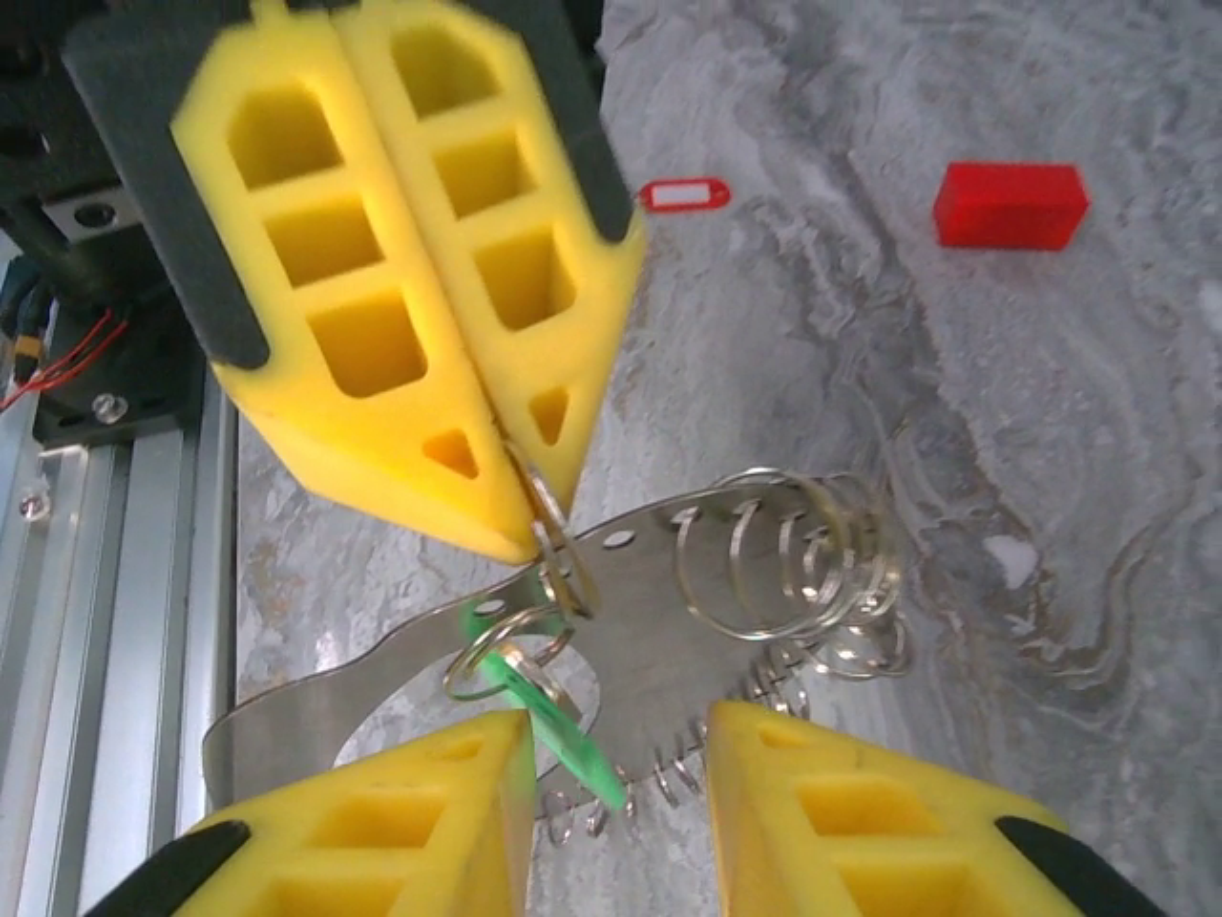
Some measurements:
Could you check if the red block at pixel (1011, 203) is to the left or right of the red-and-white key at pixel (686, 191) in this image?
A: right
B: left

A: right

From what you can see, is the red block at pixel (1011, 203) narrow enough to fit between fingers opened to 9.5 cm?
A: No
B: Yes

B: Yes

